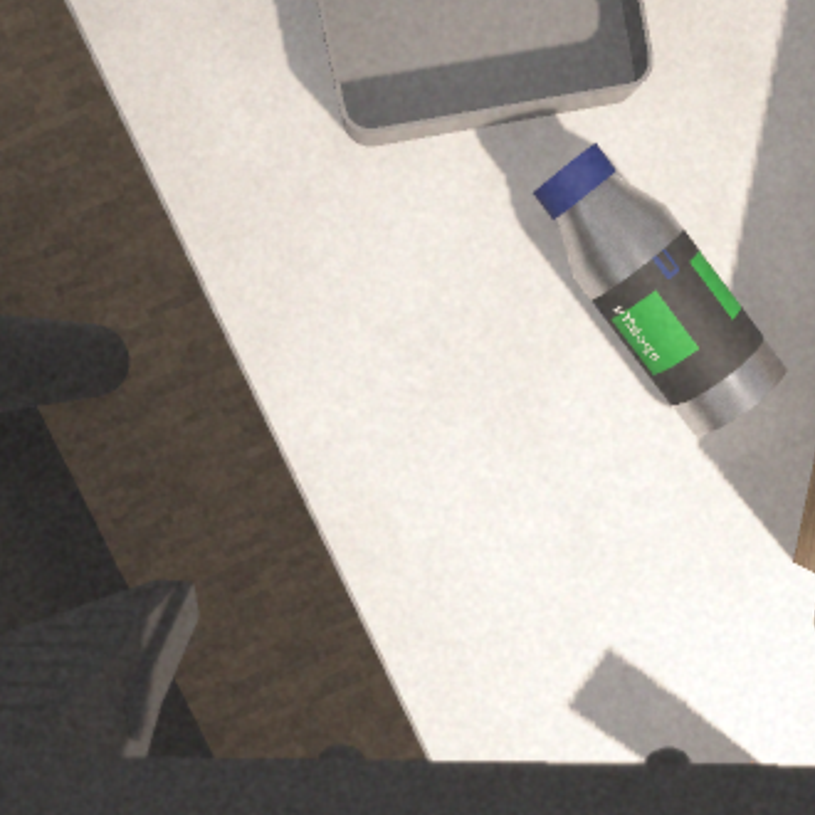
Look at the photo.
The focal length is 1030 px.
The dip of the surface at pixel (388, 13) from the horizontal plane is 0 deg.
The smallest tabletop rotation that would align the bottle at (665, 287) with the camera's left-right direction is 51 deg.
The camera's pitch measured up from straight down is 3 deg.
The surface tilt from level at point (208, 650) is 0 deg.
